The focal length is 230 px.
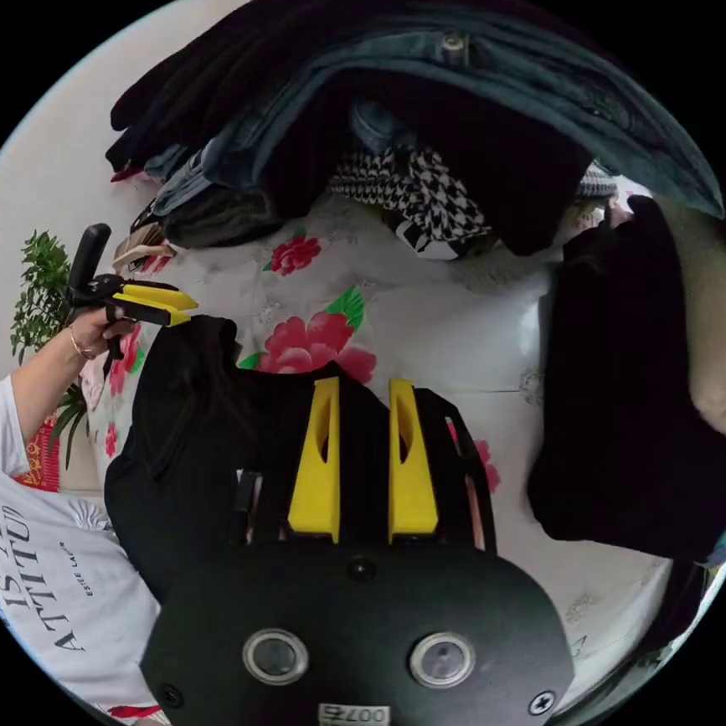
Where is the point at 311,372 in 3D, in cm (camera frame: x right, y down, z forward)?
(-5.5, 0.9, 24.4)

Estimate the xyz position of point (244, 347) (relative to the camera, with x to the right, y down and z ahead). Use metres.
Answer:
(-0.155, -0.022, 0.287)

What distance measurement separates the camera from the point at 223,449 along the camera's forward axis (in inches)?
9.11

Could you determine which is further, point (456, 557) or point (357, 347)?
point (357, 347)

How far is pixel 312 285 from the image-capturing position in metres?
0.291

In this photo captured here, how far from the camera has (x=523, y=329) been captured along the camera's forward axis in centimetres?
20.6

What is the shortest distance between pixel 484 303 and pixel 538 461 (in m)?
0.161

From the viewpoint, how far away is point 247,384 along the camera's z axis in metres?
0.242

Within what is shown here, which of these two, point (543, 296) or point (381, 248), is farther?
point (381, 248)

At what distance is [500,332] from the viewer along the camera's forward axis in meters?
0.211

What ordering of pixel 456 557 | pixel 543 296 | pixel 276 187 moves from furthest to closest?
pixel 276 187
pixel 543 296
pixel 456 557

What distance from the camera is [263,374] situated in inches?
9.77

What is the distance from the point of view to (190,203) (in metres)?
0.335

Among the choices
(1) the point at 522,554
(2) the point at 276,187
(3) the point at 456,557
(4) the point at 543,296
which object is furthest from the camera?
(2) the point at 276,187

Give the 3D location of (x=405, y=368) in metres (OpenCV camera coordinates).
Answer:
(0.041, 0.004, 0.224)

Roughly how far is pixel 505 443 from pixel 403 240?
0.251 m

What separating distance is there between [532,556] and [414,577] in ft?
0.697

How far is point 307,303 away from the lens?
283mm

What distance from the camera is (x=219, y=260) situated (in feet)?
1.261

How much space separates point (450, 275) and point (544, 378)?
0.479 feet

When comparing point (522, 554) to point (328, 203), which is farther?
point (328, 203)

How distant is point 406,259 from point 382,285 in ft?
0.157

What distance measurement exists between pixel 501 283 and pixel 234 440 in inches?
13.54
